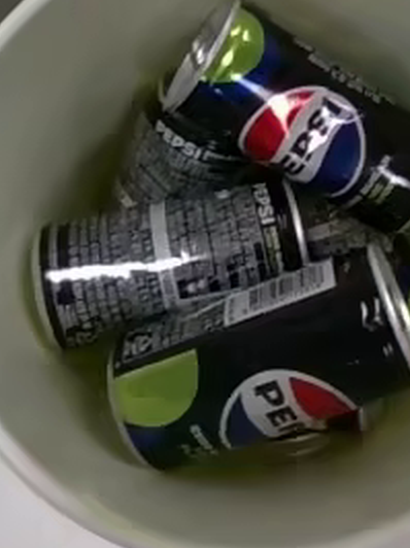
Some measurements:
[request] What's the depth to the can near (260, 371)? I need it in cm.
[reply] Approximately 28.4 cm.
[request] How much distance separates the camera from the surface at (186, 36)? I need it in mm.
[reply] The camera is 324 mm from the surface at (186, 36).
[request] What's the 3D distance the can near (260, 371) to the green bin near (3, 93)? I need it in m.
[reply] About 0.131 m.
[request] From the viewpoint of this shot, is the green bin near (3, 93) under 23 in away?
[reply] yes
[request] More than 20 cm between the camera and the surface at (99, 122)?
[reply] yes
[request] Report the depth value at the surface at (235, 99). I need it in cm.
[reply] Roughly 29.4 cm.
